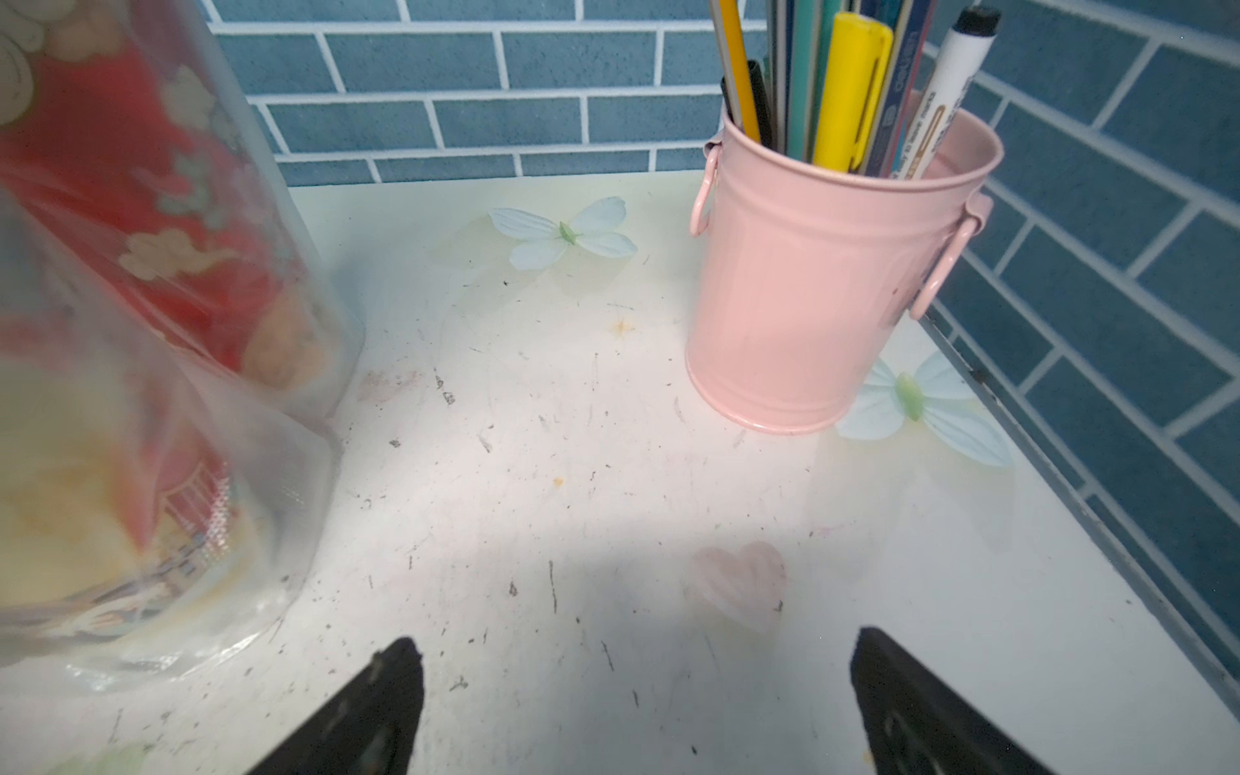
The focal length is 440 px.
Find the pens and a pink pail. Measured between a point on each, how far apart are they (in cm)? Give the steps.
Pens: pixel (852, 87), depth ≈ 12.5 cm
Pink pail: pixel (826, 289), depth ≈ 15.9 cm
Gap in the image plane ≈ 4.7 cm
Depth gap = 15.9 - 12.5 = 3.4 cm
Total distance = √(gap in the image plane² + depth gap²) = √(4.7² + 3.4²) = 5.8 cm
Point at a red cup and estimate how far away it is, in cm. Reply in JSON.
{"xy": [134, 200], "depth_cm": 13.6}
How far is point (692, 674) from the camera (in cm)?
15.3
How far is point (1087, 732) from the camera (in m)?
0.146
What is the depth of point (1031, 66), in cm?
26.2
